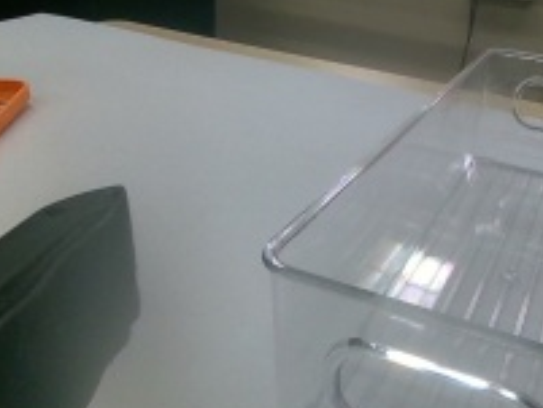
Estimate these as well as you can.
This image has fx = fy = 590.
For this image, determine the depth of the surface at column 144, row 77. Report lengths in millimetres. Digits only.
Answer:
512
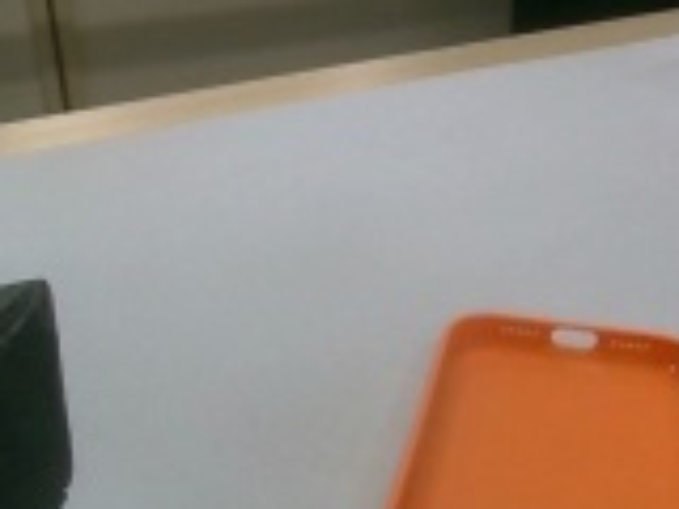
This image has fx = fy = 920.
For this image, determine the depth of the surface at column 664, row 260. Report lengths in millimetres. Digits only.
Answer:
323
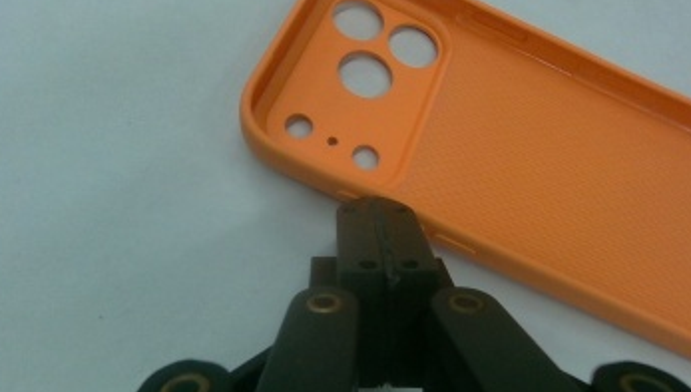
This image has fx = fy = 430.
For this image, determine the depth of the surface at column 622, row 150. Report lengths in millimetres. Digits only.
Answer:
127
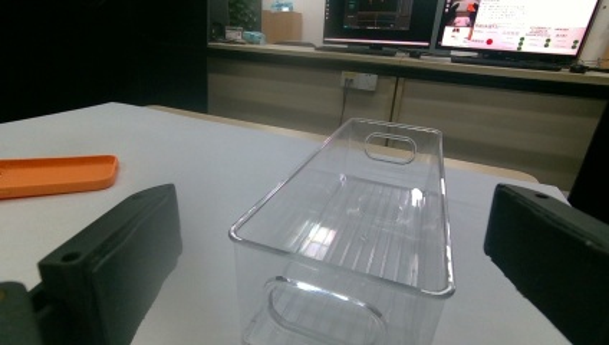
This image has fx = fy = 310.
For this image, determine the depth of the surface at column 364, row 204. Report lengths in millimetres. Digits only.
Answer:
321
